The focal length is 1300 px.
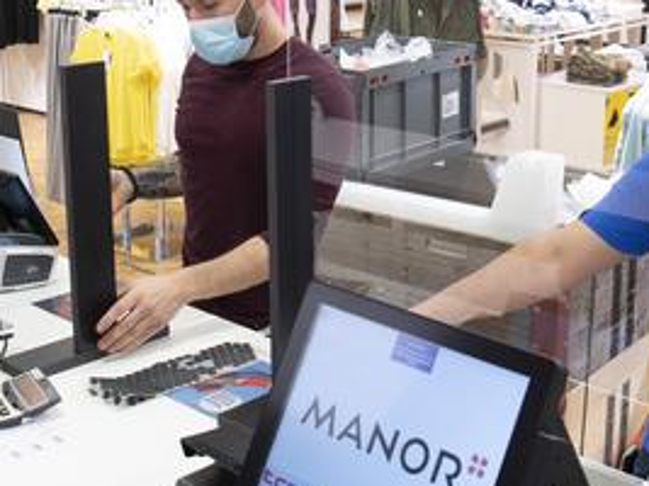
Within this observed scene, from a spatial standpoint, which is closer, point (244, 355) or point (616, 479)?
point (616, 479)

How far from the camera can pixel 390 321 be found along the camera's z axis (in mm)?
1574

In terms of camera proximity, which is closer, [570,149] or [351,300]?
[351,300]

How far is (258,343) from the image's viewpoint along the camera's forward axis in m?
2.56

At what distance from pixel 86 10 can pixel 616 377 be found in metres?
5.23

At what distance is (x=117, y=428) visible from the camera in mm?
2164

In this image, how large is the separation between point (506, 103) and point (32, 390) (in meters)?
1.03

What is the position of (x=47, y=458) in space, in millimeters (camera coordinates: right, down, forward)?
(-442, 343, 2060)

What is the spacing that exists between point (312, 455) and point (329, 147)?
78 cm

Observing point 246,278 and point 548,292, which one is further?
point 246,278

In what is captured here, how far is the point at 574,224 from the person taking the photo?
212cm

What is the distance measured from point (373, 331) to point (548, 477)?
27 cm

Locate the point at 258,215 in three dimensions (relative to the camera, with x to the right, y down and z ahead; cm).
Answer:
(-14, -6, 271)

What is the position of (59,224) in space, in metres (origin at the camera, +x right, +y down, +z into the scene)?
(-1.35, -0.09, 6.57)

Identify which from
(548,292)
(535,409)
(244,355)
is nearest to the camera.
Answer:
(535,409)

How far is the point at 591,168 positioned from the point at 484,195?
184 mm

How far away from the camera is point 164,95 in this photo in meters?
6.02

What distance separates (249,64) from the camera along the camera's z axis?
8.98 ft

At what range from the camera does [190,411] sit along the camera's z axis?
7.32 ft

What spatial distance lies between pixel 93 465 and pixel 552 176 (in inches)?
35.1

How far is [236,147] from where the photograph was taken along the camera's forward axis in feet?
8.84

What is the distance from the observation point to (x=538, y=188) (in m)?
2.17

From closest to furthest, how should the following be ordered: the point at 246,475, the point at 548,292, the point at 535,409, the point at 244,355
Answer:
1. the point at 535,409
2. the point at 246,475
3. the point at 548,292
4. the point at 244,355
